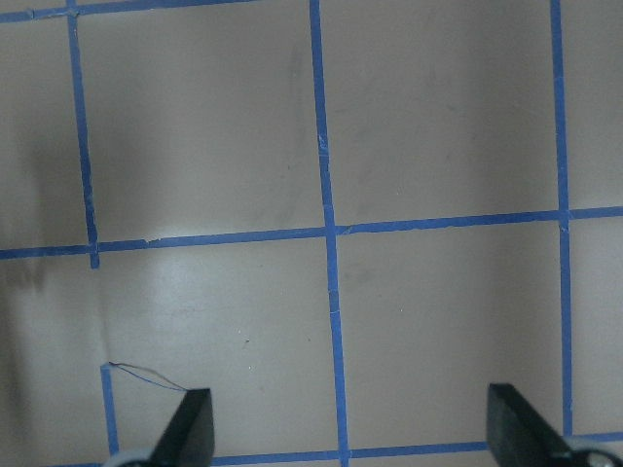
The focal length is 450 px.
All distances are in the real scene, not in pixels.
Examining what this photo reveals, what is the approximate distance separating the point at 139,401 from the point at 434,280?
337 millimetres

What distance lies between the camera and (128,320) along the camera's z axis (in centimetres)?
47.6

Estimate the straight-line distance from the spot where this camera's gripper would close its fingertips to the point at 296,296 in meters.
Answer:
0.31

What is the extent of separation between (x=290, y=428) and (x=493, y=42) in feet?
1.47

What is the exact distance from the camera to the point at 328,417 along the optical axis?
18.93 inches

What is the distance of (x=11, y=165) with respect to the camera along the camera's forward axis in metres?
0.47

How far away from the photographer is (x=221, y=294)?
1.550ft

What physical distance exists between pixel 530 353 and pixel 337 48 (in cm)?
37.1

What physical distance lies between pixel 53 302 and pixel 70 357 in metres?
0.06

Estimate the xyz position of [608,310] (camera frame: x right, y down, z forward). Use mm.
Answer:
(307, 80, 468)

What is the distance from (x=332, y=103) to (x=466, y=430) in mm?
370

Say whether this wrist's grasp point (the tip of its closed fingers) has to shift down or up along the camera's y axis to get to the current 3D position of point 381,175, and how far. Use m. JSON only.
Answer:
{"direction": "up", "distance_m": 0.117}

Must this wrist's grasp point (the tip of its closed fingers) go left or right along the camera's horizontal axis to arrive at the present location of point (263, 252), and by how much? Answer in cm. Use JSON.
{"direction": "left", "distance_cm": 6.4}

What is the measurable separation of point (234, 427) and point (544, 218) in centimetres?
39.1

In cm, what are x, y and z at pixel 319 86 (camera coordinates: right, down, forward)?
(0.6, -14.8, 45.4)

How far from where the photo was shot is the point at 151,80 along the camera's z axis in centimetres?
45.6

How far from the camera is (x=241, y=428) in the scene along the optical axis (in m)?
0.48

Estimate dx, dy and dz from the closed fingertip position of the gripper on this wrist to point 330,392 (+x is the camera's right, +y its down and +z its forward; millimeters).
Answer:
(6, 111, 319)

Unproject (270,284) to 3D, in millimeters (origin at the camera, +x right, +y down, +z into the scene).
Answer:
(-45, 53, 471)

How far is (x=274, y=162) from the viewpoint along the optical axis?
0.46 metres

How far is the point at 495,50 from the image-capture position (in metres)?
0.45

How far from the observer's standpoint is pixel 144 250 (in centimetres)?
47.0
